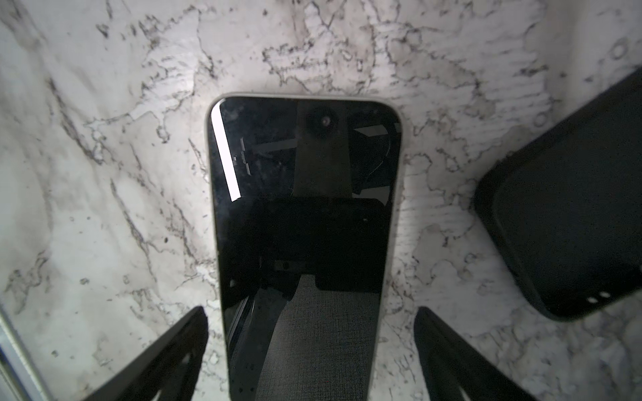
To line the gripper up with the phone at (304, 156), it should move 0.1in to the left and 2.3in up.
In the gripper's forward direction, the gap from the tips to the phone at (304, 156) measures 1.0in.
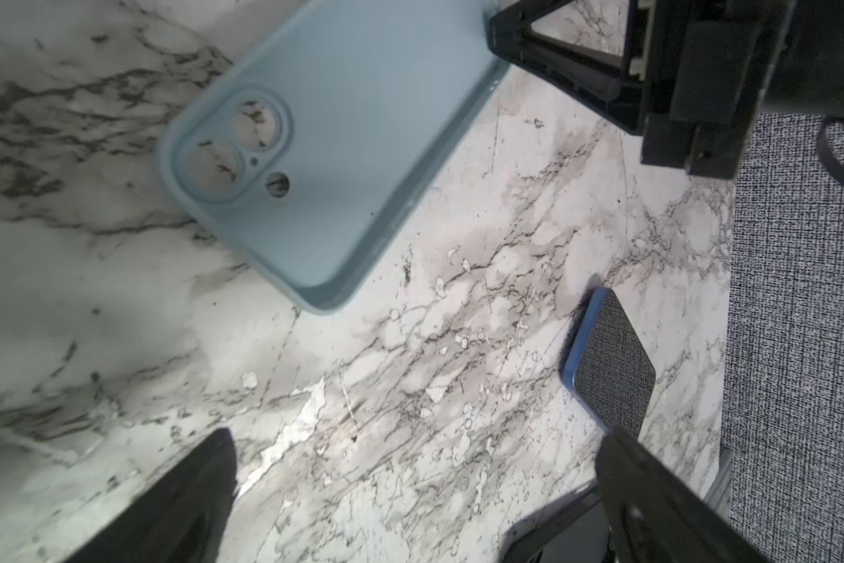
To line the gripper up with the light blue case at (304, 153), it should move 1.4in to the left and 2.0in up.
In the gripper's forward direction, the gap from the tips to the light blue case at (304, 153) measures 2.7in.
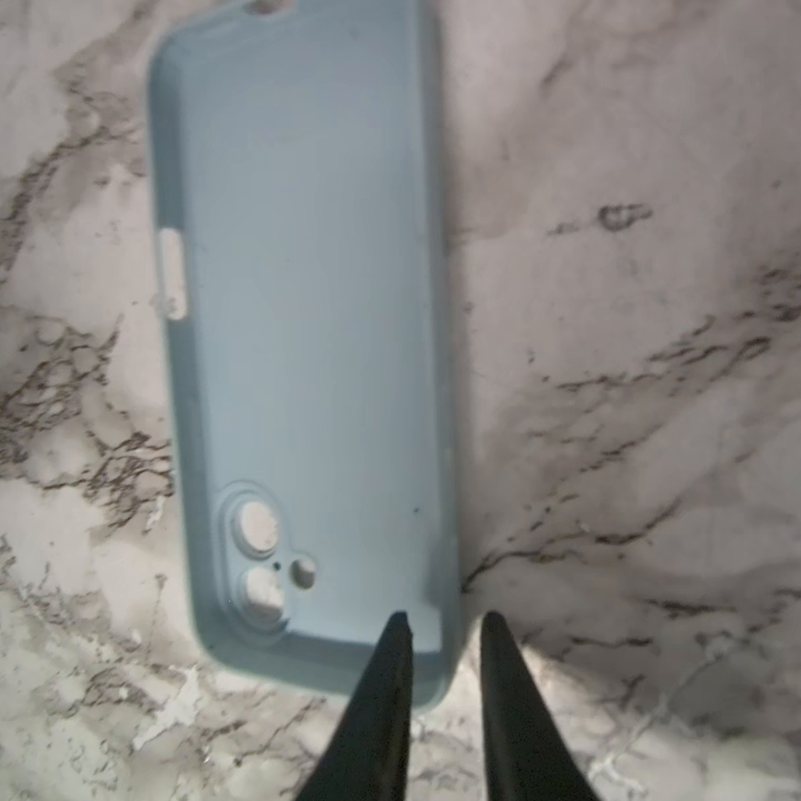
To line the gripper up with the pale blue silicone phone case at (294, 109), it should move 1.3in to the left and 3.7in up.
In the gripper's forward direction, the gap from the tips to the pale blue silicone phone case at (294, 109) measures 2.3in.
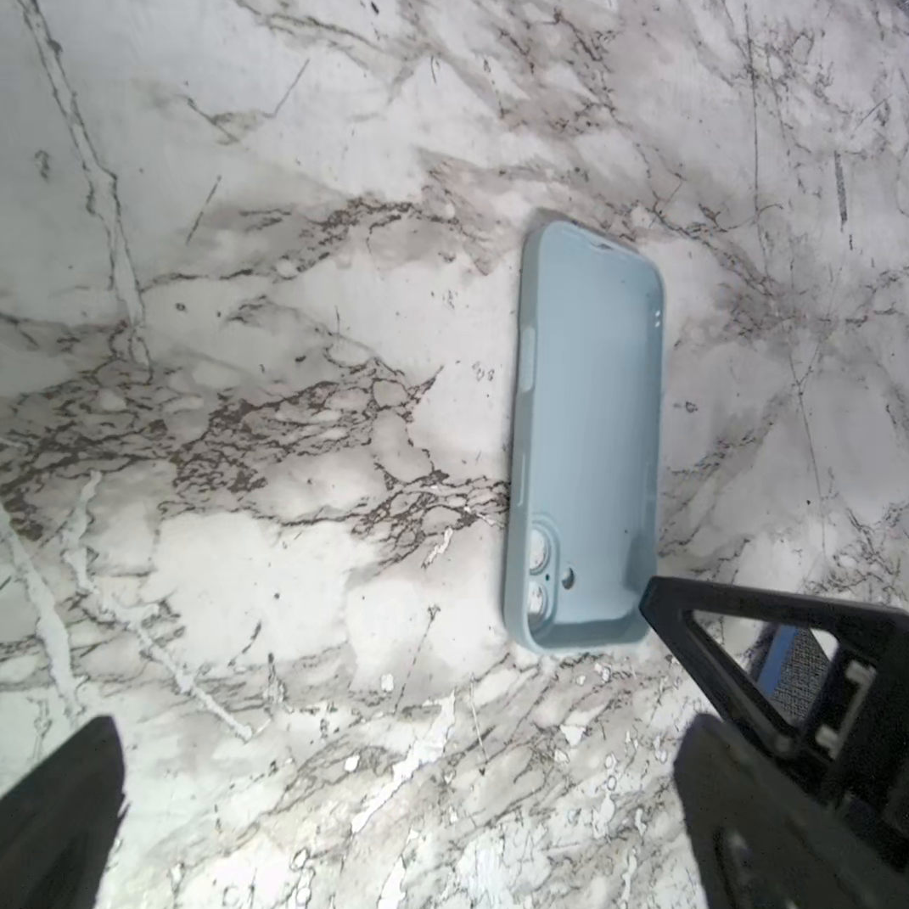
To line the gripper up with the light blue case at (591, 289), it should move 3.3in to the right and 1.1in up.
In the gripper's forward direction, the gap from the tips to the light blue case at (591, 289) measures 6.7in.
